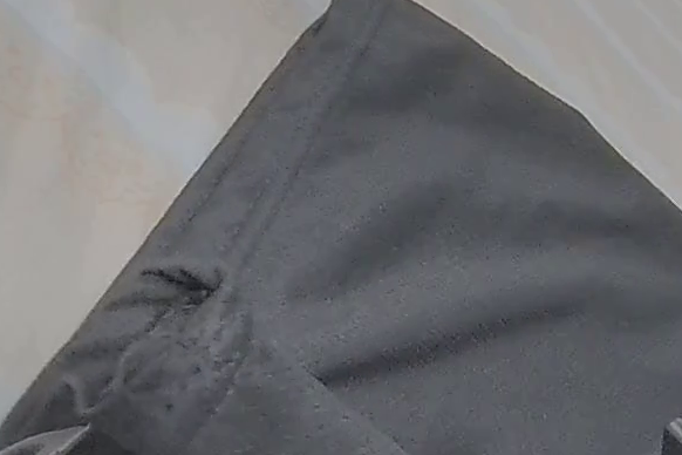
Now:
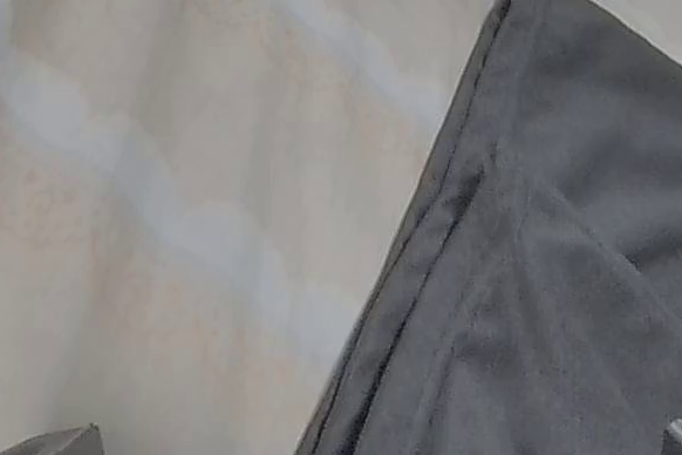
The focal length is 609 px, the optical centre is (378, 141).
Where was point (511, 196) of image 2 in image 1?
[260, 268]
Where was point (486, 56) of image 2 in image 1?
[281, 84]
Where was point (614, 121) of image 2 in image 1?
[451, 166]
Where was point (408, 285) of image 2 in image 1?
[86, 373]
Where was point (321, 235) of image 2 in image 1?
out of view
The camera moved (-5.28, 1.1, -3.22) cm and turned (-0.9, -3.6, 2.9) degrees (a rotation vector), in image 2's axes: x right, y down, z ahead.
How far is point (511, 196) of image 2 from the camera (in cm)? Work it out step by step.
In image 1: (260, 268)
Lens distortion: small
Without the rotation = (260, 268) rotated by (0.9, 3.6, -2.9) degrees = (306, 262)
Shift in x = 306 − 511 = -205 px
Pixels from centre = 306 − 378 = -72 px
Depth = (focal length × move right − pixels from centre × move ahead) ÷ shift = (609 × (-5.28) − (-72) × (-3.22)) ÷ (-205) = (-3215.52 − 231.84) ÷ (-205) = -3447.36 ÷ (-205) = 16.8 cm
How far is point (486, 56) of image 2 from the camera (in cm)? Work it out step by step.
In image 1: (281, 84)
Lens distortion: small
Without the rotation = (281, 84) rotated by (0.9, 3.6, -2.9) degrees = (317, 79)
Shift in x = 317 − 486 = -169 px
Pixels from centre = 317 − 378 = -61 px
Depth = (focal length × move right − pixels from centre × move ahead) ÷ shift = (609 × (-5.28) − (-61) × (-3.22)) ÷ (-169) = (-3215.52 − 196.42) ÷ (-169) = -3411.94 ÷ (-169) = 20.2 cm
